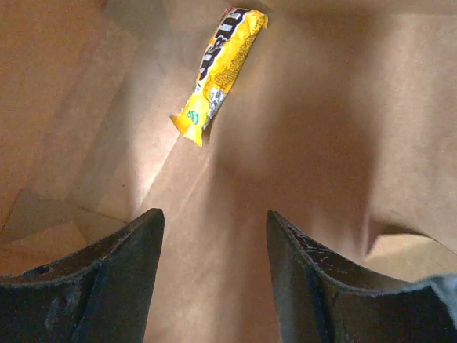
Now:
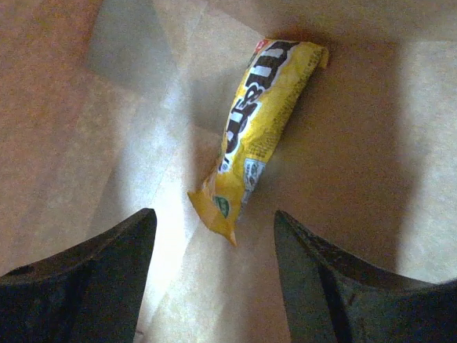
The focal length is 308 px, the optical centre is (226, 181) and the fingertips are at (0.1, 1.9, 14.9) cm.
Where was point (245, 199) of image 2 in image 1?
[210, 114]
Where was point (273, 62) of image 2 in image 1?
[234, 22]
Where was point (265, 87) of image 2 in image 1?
[227, 38]
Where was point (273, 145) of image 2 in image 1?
[231, 81]
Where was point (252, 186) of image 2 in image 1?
[215, 106]
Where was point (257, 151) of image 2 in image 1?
[220, 84]
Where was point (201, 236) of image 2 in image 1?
[177, 147]
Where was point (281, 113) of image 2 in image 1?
[236, 57]
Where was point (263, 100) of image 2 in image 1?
[225, 46]
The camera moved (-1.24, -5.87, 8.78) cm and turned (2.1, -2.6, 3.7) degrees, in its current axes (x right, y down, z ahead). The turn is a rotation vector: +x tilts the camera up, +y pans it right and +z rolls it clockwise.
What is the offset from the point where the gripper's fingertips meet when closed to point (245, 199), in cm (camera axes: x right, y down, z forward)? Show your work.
Same point in image 1: (210, 114)
Lens distortion: small
Without the rotation = (210, 114) rotated by (-2.1, 2.6, -3.7) degrees = (220, 127)
Disparity in y = 127 - 199 = -72 px
Pixels from centre = 127 - 181 = -54 px
Depth = (focal length · move down - pixels from centre · move ahead) / disparity = (308 · (-5.87) - (-54) · 8.78) / (-72) = (-1807.96 - (-474.12)) / (-72) = -1333.84 / (-72) = 18.5 cm
Right of the camera = (x - centre x) · depth / focal length = (245 - 226) · 18.5 / 308 = 1.1 cm
Down from the camera = (y - centre y) · depth / focal length = (199 - 181) · 18.5 / 308 = 1.1 cm
Offset = (right, down, depth) - fingertips = (1.1, 1.1, 18.5) - (0.1, 1.9, 14.9) = (1.0, -0.8, 3.6) cm
Between the fingers? no
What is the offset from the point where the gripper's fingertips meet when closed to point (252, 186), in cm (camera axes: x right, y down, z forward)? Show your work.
Same point in image 1: (215, 106)
Lens distortion: small
Without the rotation = (215, 106) rotated by (-2.1, 2.6, -3.7) degrees = (225, 118)
Disparity in y = 118 - 186 = -68 px
Pixels from centre = 118 - 181 = -63 px
Depth = (focal length · move down - pixels from centre · move ahead) / disparity = (308 · (-5.87) - (-63) · 8.78) / (-68) = (-1807.96 - (-553.14)) / (-68) = -1254.82 / (-68) = 18.5 cm
Right of the camera = (x - centre x) · depth / focal length = (252 - 226) · 18.5 / 308 = 1.6 cm
Down from the camera = (y - centre y) · depth / focal length = (186 - 181) · 18.5 / 308 = 0.3 cm
Offset = (right, down, depth) - fingertips = (1.6, 0.3, 18.5) - (0.1, 1.9, 14.9) = (1.5, -1.6, 3.6) cm
Between the fingers? no
